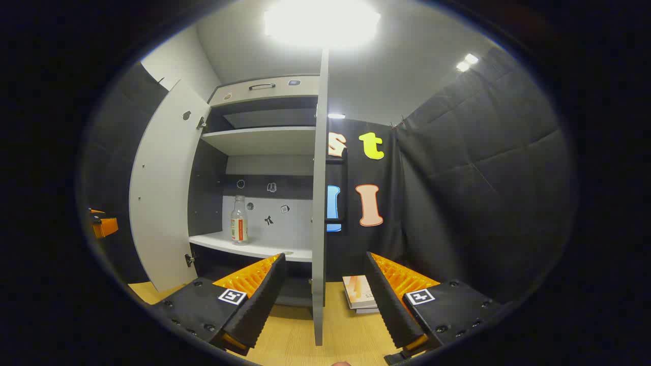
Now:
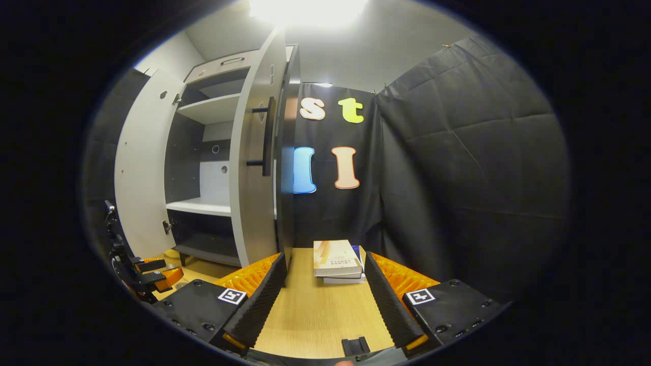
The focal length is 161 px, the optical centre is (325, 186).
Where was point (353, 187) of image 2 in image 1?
[377, 224]
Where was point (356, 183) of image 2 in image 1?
[380, 220]
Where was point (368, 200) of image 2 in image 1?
[391, 236]
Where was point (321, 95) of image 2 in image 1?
[342, 130]
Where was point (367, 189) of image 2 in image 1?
[390, 225]
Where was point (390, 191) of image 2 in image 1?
[413, 225]
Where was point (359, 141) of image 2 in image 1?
[381, 177]
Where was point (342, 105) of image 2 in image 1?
[363, 141]
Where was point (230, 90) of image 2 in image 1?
[258, 122]
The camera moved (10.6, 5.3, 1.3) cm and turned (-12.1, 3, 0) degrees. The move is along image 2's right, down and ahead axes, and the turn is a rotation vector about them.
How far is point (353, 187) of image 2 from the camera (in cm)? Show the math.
Match in image 1: (377, 224)
Lens distortion: too large to triangulate
Depth ≈ 101.9 cm
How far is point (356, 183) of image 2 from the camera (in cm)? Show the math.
Match in image 1: (380, 220)
Lens distortion: too large to triangulate
Depth ≈ 102.7 cm
